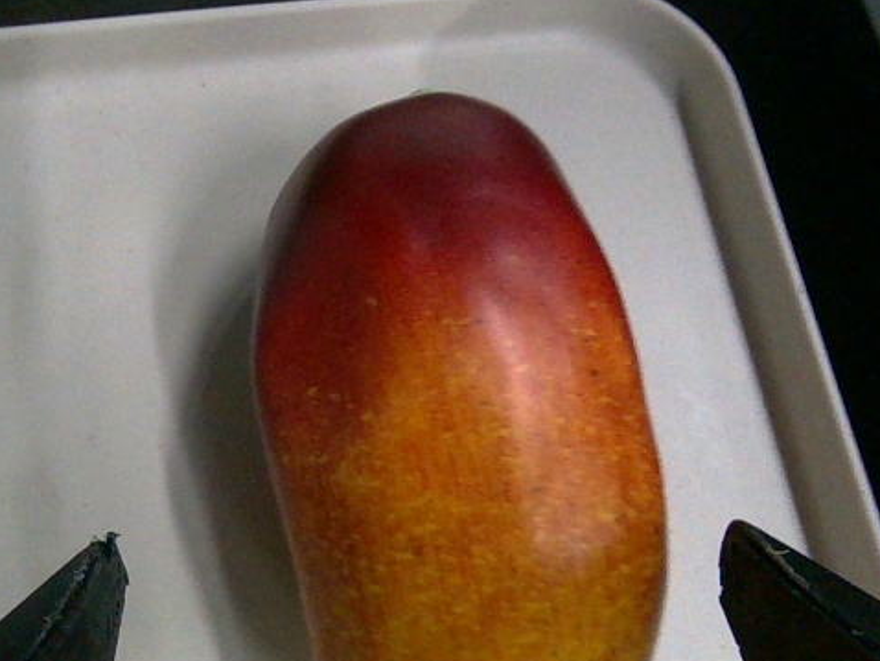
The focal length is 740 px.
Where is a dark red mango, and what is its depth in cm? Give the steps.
Position in the image: (464, 457)
Edges: (279, 496), (648, 417)
Apparent size = sqrt((648 - 279)**2 + (496 - 417)**2) = 377 px
Physical size ~ 5.1 cm
Depth = focal length * physical size / apparent size = 740 * 5.1 / 377 = 10.0 cm
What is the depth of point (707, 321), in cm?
16.1
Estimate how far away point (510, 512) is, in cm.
9.2
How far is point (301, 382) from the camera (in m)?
0.10
